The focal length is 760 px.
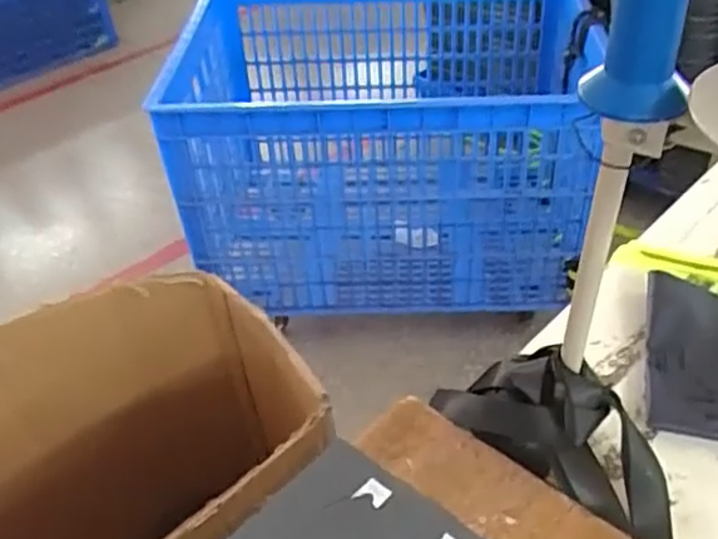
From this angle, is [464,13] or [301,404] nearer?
[301,404]

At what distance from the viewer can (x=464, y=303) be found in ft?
5.445

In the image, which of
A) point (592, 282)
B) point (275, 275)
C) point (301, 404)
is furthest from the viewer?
point (275, 275)

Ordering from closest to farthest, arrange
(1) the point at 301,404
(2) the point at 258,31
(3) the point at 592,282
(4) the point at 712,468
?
(3) the point at 592,282 < (4) the point at 712,468 < (1) the point at 301,404 < (2) the point at 258,31

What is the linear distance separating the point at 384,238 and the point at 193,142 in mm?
472

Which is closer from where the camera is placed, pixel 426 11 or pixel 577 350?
pixel 577 350

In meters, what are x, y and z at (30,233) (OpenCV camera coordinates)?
(-1.160, -0.127, 2.727)

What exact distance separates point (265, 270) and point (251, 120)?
52.3 cm

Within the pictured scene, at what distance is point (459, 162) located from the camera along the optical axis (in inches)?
56.71

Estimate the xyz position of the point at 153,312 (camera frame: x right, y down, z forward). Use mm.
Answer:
(-287, 60, 1069)

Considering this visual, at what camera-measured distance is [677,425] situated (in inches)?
22.30

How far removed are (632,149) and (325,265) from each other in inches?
51.76

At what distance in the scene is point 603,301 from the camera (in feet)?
2.232

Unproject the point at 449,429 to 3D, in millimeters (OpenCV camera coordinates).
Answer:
(69, 123, 580)

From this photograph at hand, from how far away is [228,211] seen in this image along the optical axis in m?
1.670

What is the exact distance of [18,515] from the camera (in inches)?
41.87

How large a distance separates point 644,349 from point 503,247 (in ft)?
3.250

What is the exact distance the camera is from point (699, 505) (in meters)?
0.526

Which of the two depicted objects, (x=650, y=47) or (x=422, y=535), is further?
(x=422, y=535)

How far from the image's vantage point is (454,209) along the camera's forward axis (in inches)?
62.71

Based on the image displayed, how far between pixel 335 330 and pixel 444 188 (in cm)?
60.4

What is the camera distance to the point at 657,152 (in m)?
0.400

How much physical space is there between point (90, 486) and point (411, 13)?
1.364 m
